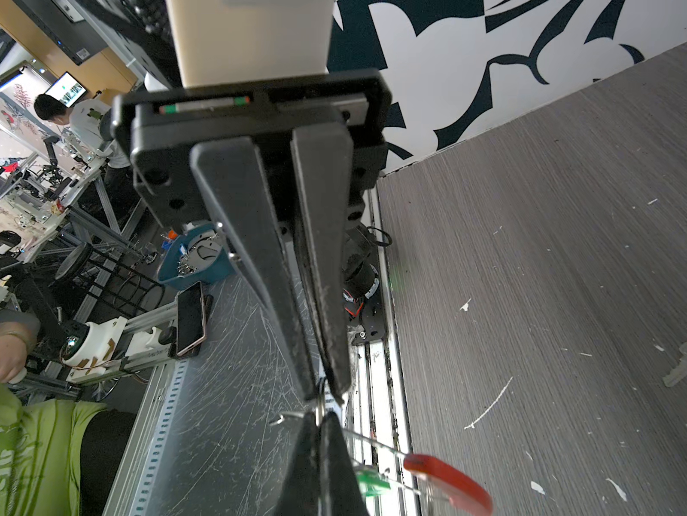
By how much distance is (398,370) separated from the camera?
409 mm

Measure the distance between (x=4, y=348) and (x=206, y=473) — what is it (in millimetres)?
624

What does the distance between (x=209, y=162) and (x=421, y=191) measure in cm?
53.0

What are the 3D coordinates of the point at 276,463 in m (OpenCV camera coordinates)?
(-0.099, 0.278, 0.407)

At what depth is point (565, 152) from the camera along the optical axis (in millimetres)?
479

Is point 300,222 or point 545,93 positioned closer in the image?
point 300,222

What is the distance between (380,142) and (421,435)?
0.348 metres

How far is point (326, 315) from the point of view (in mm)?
88

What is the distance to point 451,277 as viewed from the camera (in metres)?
0.450

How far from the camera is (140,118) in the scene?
0.087 meters

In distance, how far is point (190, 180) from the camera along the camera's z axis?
0.101 metres

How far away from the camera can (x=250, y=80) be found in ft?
0.322

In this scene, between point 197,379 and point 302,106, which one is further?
point 197,379

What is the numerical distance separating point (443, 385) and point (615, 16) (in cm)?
62.7

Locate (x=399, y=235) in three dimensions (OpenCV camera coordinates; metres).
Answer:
(0.098, -0.038, 0.537)

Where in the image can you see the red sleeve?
(446, 483)

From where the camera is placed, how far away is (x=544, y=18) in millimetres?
515

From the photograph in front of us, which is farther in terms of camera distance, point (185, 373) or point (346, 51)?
point (185, 373)
